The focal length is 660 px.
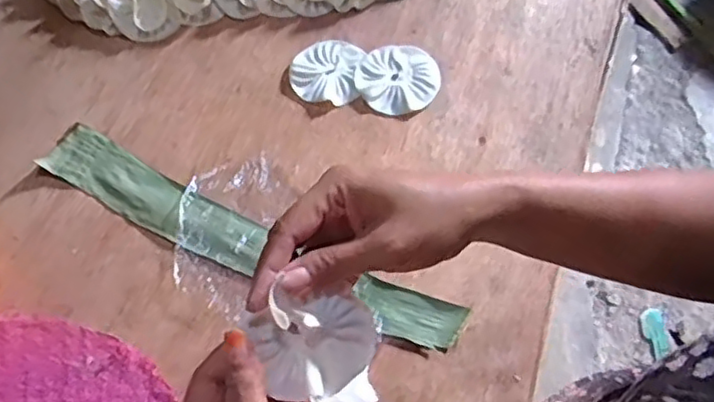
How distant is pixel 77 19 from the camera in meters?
0.70

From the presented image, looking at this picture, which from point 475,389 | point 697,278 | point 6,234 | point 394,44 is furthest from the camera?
point 394,44

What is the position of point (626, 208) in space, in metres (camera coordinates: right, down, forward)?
(0.160, 0.004, 0.394)

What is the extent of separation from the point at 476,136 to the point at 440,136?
0.115 ft

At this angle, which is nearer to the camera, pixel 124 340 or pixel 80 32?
pixel 124 340

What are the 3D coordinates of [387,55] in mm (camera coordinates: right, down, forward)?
(31, -147, 670)

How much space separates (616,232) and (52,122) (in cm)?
52.8

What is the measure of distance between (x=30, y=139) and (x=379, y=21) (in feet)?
1.20

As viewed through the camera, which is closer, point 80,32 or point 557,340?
point 80,32

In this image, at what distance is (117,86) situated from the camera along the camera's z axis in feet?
2.21

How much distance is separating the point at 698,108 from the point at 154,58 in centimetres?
149.3

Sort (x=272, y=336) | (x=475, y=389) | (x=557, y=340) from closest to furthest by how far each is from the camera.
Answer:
(x=272, y=336)
(x=475, y=389)
(x=557, y=340)

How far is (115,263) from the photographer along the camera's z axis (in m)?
0.58

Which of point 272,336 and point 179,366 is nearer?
point 272,336

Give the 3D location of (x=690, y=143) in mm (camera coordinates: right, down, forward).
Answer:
(839, -145, 1671)

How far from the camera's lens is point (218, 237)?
0.59 metres

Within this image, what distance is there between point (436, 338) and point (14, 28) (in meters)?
0.55

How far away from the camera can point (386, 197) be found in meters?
0.35

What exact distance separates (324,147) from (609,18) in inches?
12.93

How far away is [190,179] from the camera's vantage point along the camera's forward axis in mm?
614

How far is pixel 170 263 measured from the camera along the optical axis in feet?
1.91

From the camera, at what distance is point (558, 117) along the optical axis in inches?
24.93

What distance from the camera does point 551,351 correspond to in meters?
1.40
